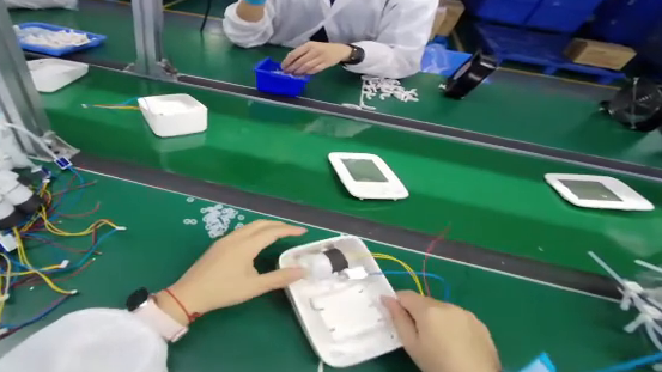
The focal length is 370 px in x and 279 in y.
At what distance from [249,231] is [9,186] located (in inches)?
11.49

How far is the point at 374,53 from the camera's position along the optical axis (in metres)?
0.80

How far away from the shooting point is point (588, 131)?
3.591 ft

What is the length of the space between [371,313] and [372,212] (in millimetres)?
197

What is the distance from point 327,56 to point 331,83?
0.687 ft

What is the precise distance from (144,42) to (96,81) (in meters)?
0.16

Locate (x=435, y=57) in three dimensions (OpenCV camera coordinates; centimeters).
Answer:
(42.5, -70.1, 153.8)

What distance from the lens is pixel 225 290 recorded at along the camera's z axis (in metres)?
0.34

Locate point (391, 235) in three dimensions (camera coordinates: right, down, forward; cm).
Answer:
(7.0, 7.6, 50.4)

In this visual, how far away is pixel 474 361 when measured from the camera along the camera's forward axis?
352mm

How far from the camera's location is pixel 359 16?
2.813ft

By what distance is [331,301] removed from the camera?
40.8cm

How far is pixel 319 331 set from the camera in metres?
0.39

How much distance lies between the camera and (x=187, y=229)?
438mm

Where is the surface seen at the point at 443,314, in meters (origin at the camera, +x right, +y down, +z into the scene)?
(0.088, 0.137, 0.367)

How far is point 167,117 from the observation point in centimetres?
57.2

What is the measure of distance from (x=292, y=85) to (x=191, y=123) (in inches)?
9.12
